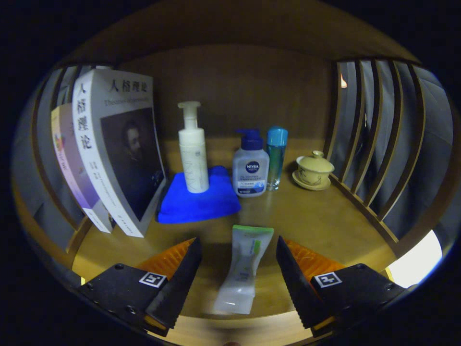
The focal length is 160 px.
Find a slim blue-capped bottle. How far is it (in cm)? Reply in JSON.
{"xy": [276, 155], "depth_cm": 26.7}
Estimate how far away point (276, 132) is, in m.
0.25
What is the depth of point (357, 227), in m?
0.21
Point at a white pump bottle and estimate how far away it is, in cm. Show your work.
Pixel: (192, 151)
Endpoints: (179, 148), (205, 146)
Size in pixels = √((205 − 179)² + (148 − 146)²) = 26 px
Actual size ≈ 4.3 cm
Depth = focal length × actual size ÷ size in pixels = 160 × 4.3 ÷ 26 = 26.5 cm
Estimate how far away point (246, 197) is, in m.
0.29
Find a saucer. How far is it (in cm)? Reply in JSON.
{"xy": [316, 188], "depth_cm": 29.6}
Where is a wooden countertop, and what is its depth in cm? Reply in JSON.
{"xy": [316, 220], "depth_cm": 23.5}
